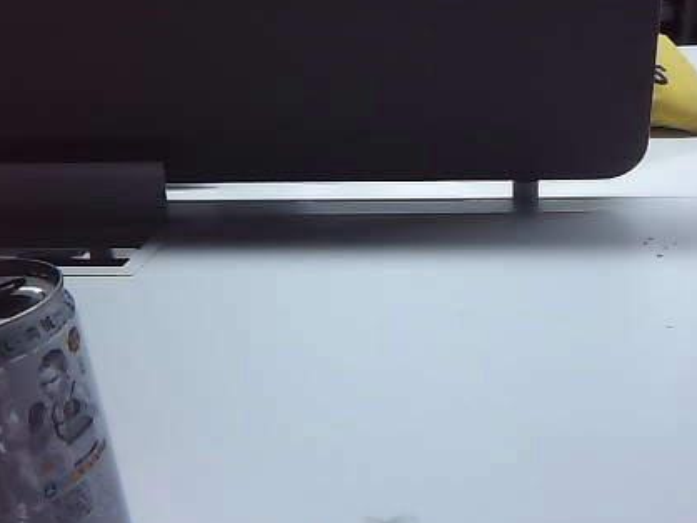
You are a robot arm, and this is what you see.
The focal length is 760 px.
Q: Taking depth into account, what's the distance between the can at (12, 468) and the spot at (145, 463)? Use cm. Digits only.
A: 15.7
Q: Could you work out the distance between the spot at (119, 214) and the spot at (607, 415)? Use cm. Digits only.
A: 46.4
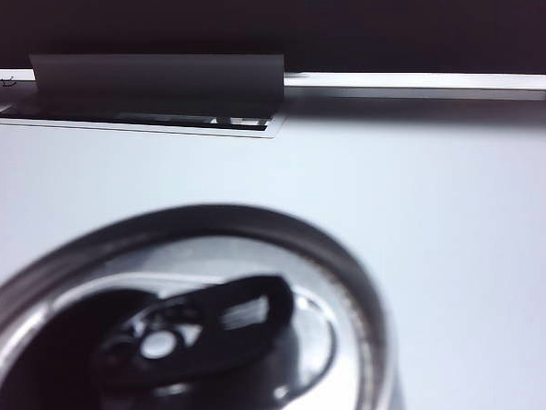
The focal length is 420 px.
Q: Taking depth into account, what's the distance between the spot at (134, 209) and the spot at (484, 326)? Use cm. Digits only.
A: 26.2
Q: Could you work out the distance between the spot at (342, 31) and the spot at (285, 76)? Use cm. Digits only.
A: 9.9
